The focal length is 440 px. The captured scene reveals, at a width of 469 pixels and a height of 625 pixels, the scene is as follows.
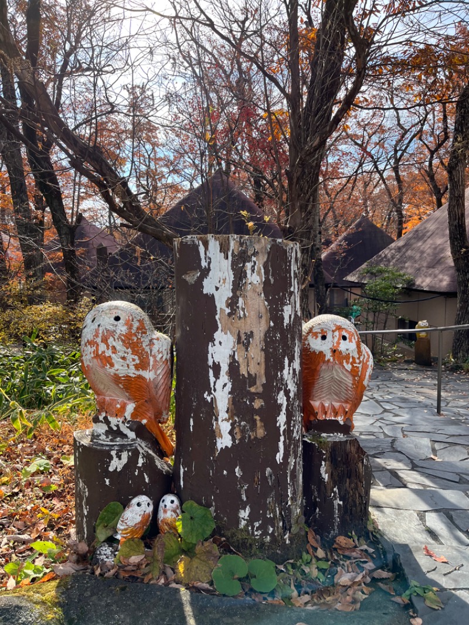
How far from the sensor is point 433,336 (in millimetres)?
10562

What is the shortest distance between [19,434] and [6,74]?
5.99 metres

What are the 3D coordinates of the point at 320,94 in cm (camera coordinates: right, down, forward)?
(87, -221, 442)

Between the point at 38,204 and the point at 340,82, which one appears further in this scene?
the point at 38,204

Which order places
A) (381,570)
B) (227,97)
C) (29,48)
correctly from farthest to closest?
(29,48)
(227,97)
(381,570)

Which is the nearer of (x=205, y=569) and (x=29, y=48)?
(x=205, y=569)

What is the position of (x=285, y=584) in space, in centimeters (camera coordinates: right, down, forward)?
(24, 128, 206)

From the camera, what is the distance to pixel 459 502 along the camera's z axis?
3.17m

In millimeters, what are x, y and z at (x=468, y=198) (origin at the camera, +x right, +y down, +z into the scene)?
(6125, -2982, 11438)

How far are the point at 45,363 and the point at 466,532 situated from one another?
499 cm

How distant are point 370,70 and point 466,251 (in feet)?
17.1

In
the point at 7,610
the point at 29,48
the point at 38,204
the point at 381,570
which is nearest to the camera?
the point at 7,610

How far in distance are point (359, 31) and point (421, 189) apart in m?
19.5

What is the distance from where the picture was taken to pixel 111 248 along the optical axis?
15.0 m

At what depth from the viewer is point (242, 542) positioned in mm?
2123

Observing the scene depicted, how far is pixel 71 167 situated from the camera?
17.2 feet

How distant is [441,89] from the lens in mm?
7414

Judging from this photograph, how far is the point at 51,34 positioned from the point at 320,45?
494cm

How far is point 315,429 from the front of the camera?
250 cm

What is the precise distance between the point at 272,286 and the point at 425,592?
5.34 feet

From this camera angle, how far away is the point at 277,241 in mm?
2137

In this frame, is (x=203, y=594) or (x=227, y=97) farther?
(x=227, y=97)

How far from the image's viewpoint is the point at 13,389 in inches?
212
